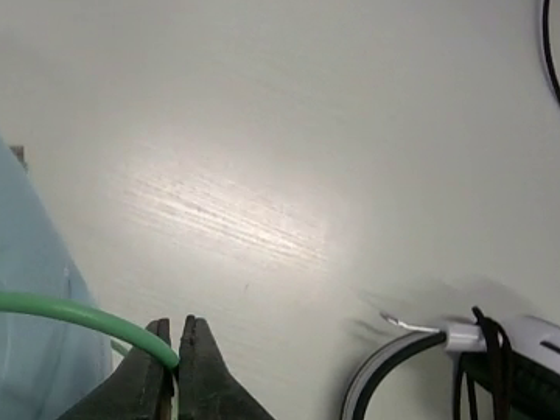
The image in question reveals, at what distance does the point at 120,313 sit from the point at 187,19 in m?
0.214

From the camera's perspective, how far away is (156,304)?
1.309 ft

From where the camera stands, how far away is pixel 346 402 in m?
0.418

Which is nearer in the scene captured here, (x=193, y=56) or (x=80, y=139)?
(x=80, y=139)

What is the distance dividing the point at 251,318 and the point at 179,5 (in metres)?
0.228

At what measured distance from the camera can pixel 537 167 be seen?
1.719ft

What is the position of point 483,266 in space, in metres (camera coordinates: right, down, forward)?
(0.153, 0.044, 0.489)

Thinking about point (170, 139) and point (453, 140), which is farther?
point (453, 140)

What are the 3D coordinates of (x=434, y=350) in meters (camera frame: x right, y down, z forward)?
(0.112, 0.103, 0.461)

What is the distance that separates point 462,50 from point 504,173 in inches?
4.08

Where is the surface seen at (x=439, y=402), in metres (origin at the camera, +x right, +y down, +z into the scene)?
(0.115, 0.140, 0.455)

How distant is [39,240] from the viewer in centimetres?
15.5

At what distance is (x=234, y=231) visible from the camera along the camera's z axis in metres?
0.427

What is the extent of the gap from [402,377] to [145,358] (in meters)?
0.369

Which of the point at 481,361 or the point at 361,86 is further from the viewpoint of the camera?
the point at 361,86

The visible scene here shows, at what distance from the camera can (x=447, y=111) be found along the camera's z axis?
19.87 inches

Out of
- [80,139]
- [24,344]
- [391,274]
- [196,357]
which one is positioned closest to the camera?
[196,357]

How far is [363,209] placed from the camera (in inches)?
18.25

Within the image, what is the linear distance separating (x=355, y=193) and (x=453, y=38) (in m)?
0.159

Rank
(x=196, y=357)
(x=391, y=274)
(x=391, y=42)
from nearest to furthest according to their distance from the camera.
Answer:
1. (x=196, y=357)
2. (x=391, y=274)
3. (x=391, y=42)

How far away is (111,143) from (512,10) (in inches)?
13.91

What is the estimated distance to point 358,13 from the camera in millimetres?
493

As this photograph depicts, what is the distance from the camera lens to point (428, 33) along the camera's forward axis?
512 mm
